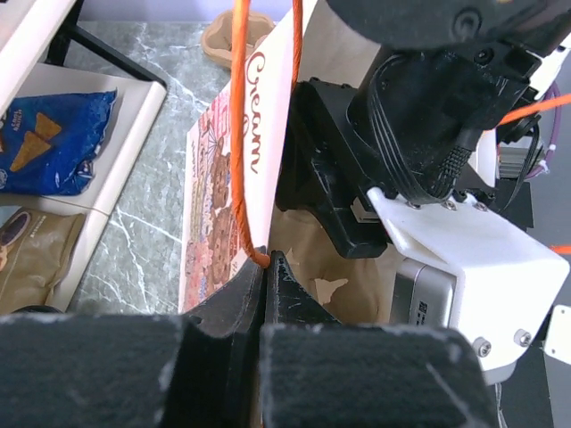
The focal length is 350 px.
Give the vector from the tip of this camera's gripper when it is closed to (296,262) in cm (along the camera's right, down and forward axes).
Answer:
(1.5, 1.8, 12.0)

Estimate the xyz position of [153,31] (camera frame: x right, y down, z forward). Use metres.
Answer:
(-0.244, -0.345, 0.647)

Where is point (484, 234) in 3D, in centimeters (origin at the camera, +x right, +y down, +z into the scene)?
(7.1, 0.7, 12.3)

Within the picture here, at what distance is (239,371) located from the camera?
0.053 m

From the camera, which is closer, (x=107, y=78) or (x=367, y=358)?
(x=367, y=358)

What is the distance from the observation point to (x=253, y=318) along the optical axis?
78 millimetres

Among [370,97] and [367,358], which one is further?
[370,97]

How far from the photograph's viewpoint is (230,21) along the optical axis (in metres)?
0.567

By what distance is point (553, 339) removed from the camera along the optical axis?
11.6cm

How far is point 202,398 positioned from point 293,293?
2.07 inches

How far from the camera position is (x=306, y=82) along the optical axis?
17.3 cm

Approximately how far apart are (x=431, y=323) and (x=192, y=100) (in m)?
0.557

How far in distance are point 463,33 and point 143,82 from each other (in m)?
0.600

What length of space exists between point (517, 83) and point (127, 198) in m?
0.514

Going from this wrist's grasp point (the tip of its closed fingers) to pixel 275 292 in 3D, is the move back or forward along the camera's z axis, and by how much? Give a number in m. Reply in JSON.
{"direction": "back", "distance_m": 0.053}

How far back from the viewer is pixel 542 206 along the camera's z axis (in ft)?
1.494

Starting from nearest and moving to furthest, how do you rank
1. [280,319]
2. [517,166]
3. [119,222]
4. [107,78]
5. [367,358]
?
[367,358] < [280,319] < [517,166] < [119,222] < [107,78]

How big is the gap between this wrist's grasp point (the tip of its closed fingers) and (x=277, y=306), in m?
0.063

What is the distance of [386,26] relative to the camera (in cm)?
6.7

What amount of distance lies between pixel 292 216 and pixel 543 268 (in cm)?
16.2

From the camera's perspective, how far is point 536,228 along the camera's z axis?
1.462 feet

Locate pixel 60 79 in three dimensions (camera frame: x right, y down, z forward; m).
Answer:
(-0.378, -0.230, 0.583)

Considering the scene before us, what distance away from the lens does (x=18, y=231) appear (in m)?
0.448

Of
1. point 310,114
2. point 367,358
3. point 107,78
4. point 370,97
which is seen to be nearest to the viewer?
point 367,358

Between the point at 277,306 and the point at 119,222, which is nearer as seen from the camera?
the point at 277,306

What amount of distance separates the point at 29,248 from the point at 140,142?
21.3 centimetres

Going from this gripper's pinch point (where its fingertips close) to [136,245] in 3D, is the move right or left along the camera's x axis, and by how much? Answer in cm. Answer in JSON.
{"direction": "left", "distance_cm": 20.4}
